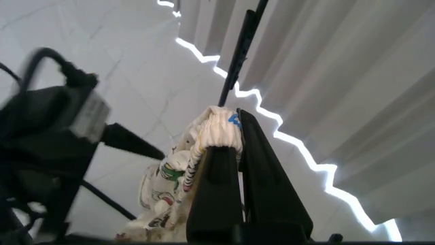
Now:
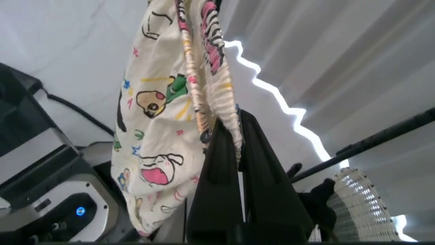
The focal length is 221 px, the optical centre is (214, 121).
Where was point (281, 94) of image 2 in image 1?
[307, 148]
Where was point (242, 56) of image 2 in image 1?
[261, 106]
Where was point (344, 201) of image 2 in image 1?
out of view
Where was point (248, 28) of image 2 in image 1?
[266, 78]
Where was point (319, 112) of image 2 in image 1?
[357, 174]
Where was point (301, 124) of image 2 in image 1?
[334, 185]
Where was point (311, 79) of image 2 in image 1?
[343, 136]
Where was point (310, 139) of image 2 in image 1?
[348, 202]
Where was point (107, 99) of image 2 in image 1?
[118, 168]
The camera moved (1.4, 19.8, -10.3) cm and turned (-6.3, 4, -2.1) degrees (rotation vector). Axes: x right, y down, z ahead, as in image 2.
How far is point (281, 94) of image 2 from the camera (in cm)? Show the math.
In image 1: (307, 148)
Lens distortion: small
Corrected for the turn = (307, 148) rotated by (6.3, -4, 2.1) degrees = (288, 126)
Shift in y = 126 - 94 = 32 px
Pixels from centre = 126 - 121 = 5 px
Depth = (focal length · move down - pixels from centre · move ahead) / shift = (221 · 19.8 - 5 · (-10.3)) / 32 = (4375.8 - (-51.5)) / 32 = 4427.3 / 32 = 138.4 cm
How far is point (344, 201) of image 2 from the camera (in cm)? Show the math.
In image 1: out of view, so can't triangulate
Estimated depth ≈ 82.4 cm
